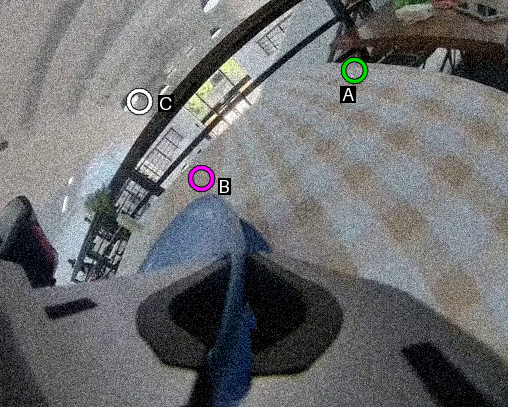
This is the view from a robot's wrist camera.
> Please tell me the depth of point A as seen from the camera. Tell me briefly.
The scene depth at point A is 0.25 meters.
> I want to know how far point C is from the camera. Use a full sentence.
Seen from the camera, point C lies at a depth of 5.11 meters.
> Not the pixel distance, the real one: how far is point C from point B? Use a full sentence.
The distance of point C from point B is about 7.76 meters.
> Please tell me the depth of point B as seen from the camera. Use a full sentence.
Seen from the camera, point B lies at a depth of 0.50 meters.
